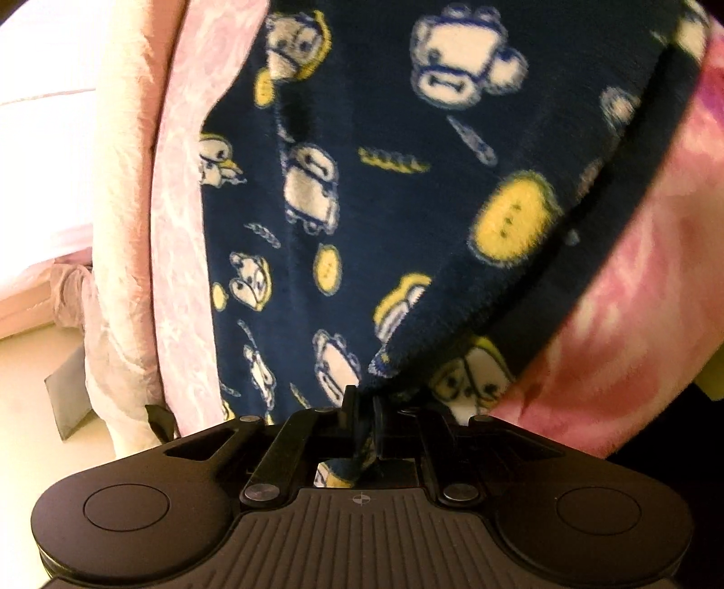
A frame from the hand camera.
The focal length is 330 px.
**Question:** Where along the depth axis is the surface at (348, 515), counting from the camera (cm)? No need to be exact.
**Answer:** 5 centimeters.

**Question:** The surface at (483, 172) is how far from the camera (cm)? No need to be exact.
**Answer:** 10 centimeters.

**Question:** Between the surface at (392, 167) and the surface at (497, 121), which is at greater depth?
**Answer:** The surface at (392, 167).

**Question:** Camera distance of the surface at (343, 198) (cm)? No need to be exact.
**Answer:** 14 centimeters.

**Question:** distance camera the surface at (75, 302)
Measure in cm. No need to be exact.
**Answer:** 144 centimeters.

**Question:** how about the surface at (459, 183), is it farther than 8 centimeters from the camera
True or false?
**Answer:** True.

